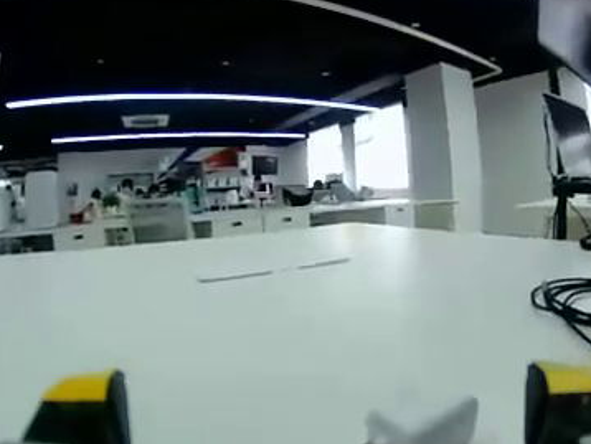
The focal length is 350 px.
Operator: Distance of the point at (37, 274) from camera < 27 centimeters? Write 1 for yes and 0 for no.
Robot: 0
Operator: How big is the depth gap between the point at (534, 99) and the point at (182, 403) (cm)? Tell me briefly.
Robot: by 375 centimeters
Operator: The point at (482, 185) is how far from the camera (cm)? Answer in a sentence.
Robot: It's roughly 495 centimeters from the lens.
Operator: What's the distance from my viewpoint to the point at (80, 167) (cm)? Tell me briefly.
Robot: Close to 543 centimeters.
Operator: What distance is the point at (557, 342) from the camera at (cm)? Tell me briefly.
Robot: 22 centimeters.
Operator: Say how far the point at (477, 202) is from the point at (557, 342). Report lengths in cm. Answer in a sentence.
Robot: My estimate is 463 centimeters.
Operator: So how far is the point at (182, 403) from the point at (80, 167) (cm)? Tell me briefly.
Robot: About 659 centimeters apart.
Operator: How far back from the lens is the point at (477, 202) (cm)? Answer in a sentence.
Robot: That's 426 centimeters.
